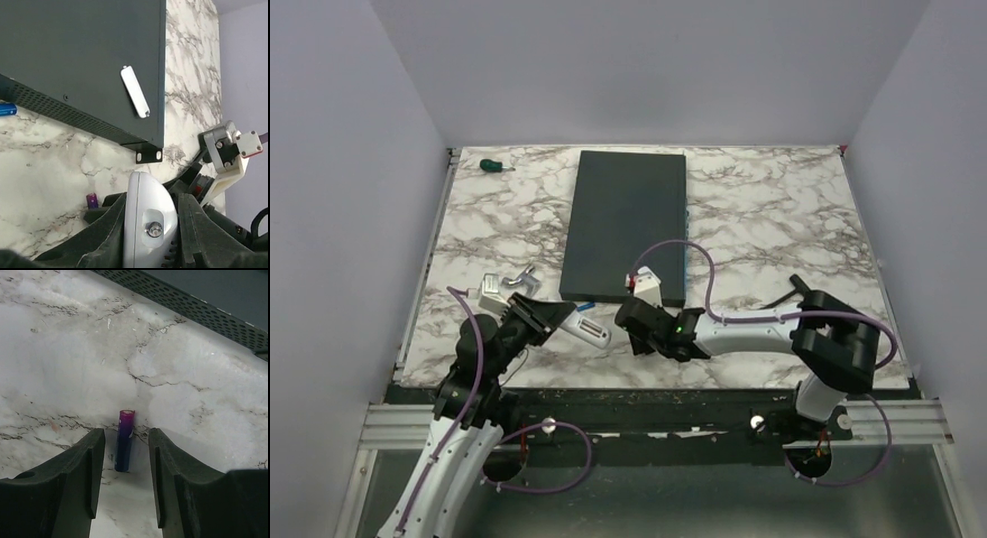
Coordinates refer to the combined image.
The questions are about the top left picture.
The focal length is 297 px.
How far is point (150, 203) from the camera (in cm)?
10.2
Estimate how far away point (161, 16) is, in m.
0.437
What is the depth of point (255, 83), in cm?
89.6
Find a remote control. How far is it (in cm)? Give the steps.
Pixel: (135, 92)
Opposite edges: (124, 66), (146, 117)
Size in pixels = √((146 - 124)² + (117 - 66)²) = 56 px
True size ≈ 6.3 cm
Distance = focal length · true size / size in pixels = 297 · 6.3 / 56 = 33.4 cm
